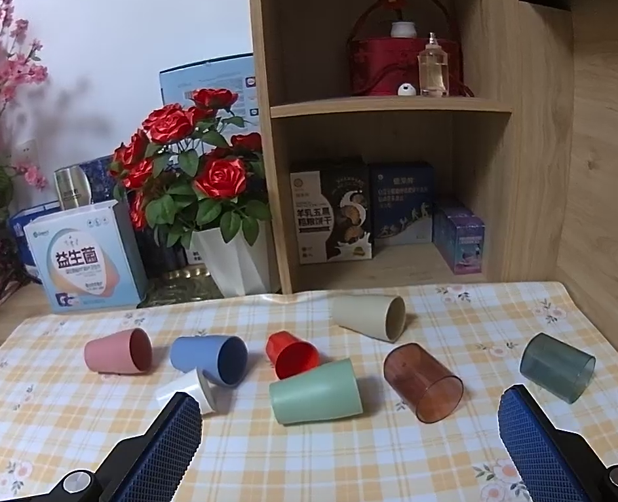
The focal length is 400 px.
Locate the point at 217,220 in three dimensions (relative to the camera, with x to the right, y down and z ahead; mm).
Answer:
(-154, -53, 675)

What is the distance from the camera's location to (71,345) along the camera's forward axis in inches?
26.93

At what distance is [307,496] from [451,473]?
15.8 cm

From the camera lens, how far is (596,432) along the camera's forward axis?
0.369m

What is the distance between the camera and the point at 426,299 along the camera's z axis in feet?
2.355

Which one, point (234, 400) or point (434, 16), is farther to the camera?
point (434, 16)

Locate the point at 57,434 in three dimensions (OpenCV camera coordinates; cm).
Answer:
(-37.8, 25.4, 46.5)

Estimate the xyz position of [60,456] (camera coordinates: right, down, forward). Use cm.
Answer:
(-35.0, 26.7, 42.6)

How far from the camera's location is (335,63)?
2.921 ft

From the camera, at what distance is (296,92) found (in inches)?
36.49

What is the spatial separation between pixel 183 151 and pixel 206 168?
0.048m

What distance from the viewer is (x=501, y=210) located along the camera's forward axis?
0.705 meters

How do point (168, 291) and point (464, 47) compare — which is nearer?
point (464, 47)

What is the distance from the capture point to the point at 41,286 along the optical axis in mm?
1041

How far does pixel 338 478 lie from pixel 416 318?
1.114 feet

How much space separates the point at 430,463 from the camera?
1.275 feet

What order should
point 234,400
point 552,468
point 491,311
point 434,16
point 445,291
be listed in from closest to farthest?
point 552,468 → point 234,400 → point 491,311 → point 445,291 → point 434,16

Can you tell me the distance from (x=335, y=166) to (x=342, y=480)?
67.7 cm

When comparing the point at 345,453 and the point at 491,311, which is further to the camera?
the point at 491,311

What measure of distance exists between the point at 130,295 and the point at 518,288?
0.824m

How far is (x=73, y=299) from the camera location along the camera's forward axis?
34.08 inches

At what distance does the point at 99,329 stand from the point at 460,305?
697 mm

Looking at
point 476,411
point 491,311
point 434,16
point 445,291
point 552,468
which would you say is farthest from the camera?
point 434,16
